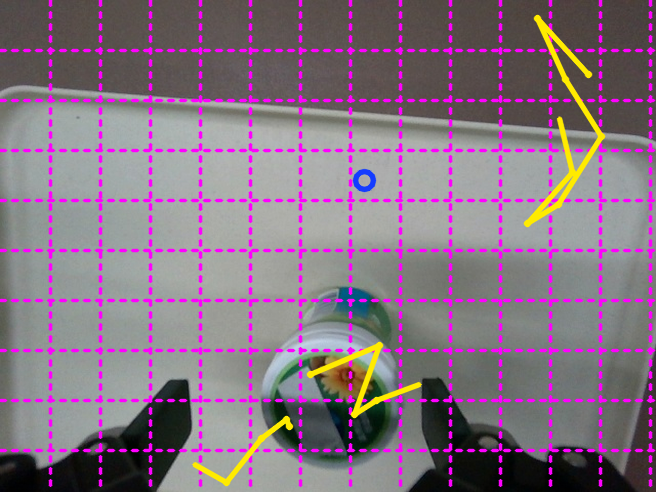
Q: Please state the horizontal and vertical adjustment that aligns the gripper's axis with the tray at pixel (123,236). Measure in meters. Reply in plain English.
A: 0.117 m left and 0.048 m up to line up with the tray at pixel (123,236).
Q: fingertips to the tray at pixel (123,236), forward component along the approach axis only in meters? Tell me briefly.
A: Still 0.089 m.
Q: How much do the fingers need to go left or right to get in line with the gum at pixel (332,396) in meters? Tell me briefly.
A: Roughly 0.010 m right.
